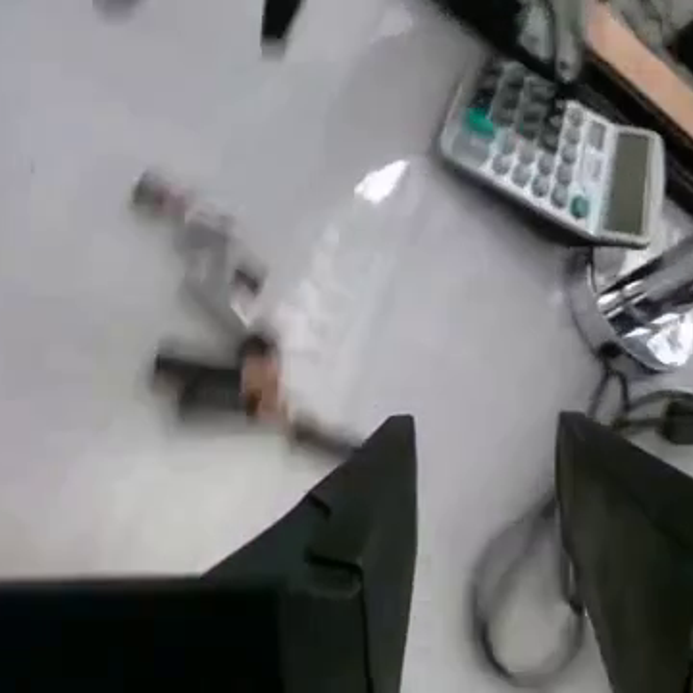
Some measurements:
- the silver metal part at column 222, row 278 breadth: 4.3 cm
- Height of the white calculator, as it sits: 4.3 cm
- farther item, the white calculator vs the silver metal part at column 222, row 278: the white calculator
